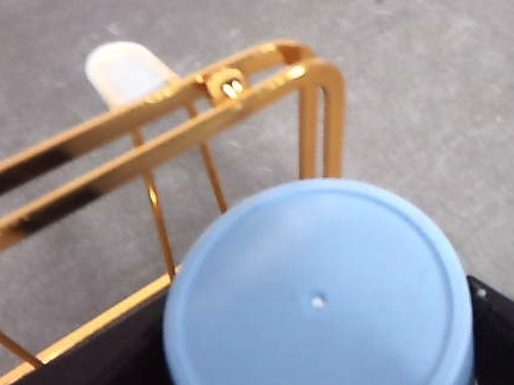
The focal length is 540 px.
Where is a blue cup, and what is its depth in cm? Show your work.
Position in the image: (318, 312)
Edges: (164, 326), (470, 326)
Size in pixels = 470 - 164 = 306 px
Actual size: about 5.3 cm
Distance = focal length * actual size / size in pixels = 540 * 5.3 / 306 = 9.4 cm
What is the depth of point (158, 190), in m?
0.311
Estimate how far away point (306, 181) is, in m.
0.112
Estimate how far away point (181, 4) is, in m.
0.408
